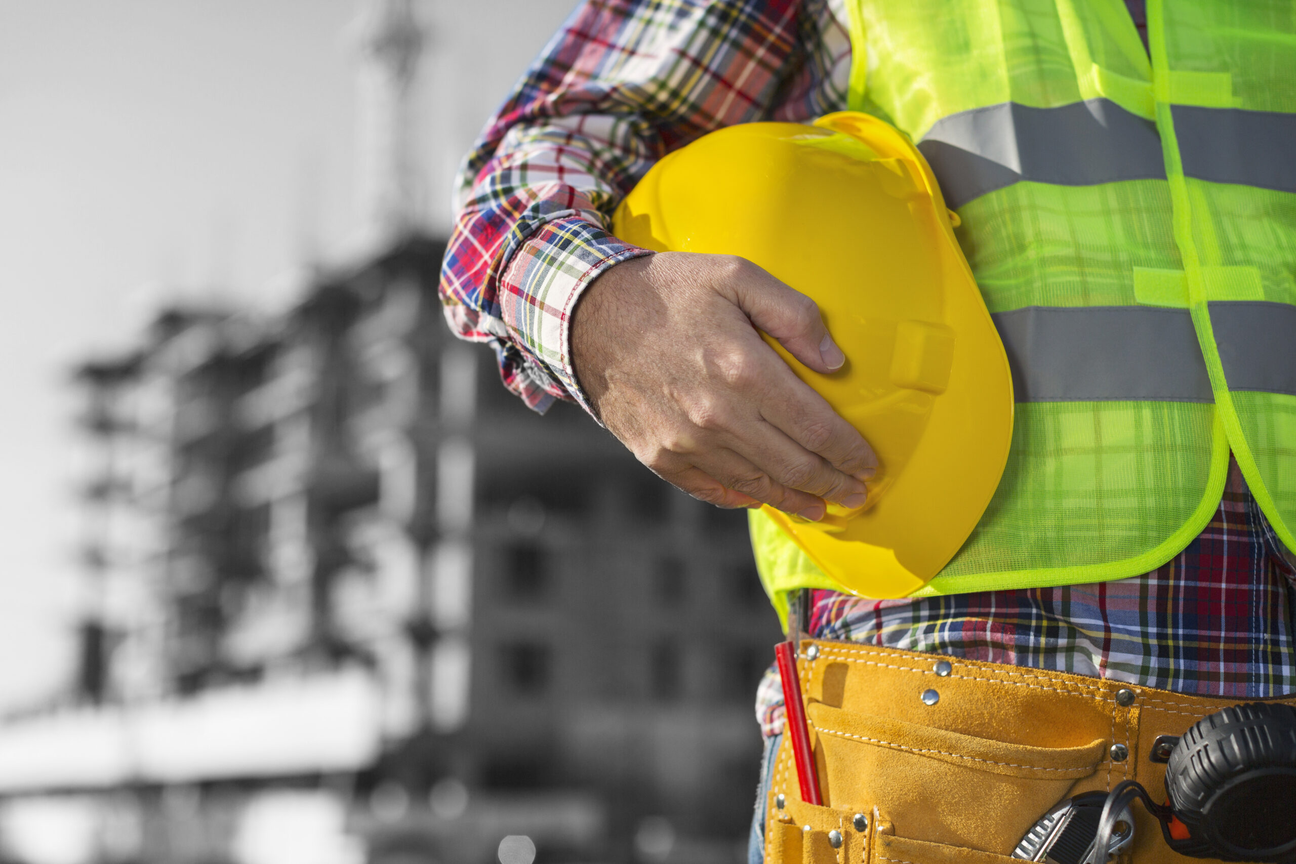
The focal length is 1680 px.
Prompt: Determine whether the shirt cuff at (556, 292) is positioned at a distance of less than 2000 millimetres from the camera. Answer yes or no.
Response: yes

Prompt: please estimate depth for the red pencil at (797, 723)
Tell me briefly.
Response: I'd say 993 millimetres.

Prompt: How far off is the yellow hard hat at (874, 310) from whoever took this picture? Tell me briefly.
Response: Close to 983 millimetres.

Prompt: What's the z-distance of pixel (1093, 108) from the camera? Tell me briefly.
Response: Approximately 1005 millimetres.

